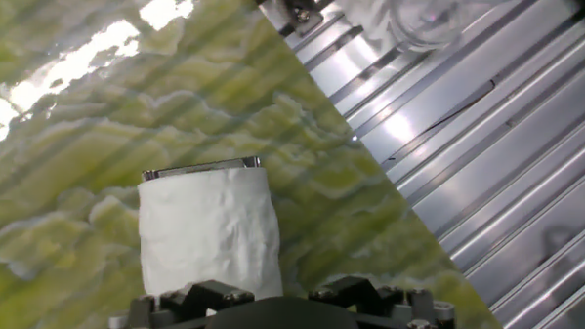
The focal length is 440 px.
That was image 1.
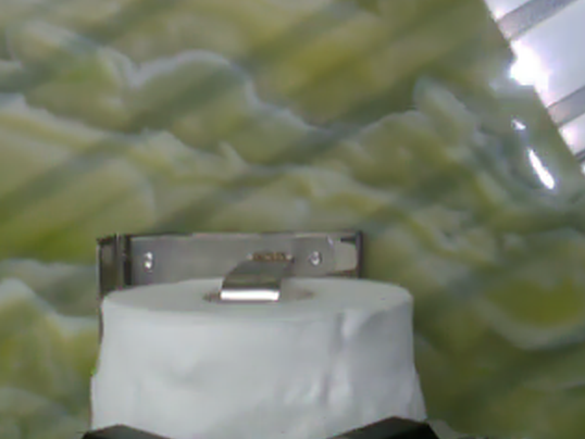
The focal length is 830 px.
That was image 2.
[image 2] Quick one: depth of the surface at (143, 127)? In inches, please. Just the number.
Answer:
12.8
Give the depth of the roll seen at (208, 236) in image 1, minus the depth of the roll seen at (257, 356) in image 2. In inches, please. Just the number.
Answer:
2.8
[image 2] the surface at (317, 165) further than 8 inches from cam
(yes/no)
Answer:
yes
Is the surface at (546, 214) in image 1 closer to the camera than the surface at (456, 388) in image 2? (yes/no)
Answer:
no
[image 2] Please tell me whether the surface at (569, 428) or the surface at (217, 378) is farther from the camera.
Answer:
surface at (569, 428)
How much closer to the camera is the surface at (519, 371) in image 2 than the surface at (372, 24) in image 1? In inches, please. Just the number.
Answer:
3.0
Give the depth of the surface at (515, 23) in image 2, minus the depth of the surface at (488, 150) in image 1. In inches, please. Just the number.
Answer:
-3.4
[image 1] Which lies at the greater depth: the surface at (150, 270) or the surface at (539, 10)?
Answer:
surface at (539, 10)
